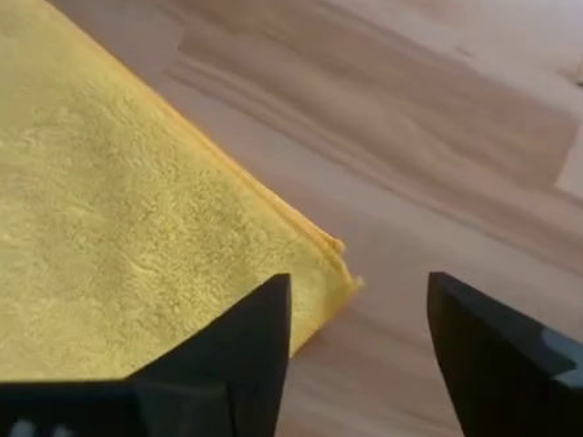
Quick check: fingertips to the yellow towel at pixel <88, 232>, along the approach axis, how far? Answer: Approximately 2.4 in.
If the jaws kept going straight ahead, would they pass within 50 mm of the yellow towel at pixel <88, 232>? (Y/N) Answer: N.
